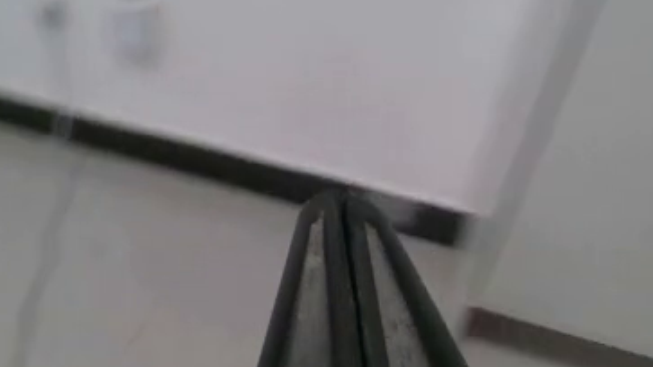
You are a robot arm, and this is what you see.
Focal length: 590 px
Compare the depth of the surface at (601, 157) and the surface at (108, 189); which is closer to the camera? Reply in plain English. Closer: the surface at (601, 157)
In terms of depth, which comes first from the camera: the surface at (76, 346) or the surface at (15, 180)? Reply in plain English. The nearer one is the surface at (76, 346).
